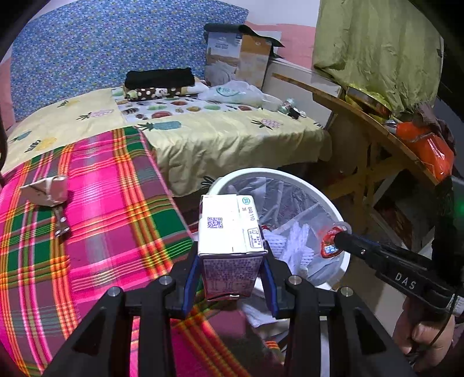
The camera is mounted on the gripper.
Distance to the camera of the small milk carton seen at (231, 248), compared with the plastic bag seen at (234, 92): closer.
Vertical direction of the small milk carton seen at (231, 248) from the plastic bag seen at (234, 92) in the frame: down
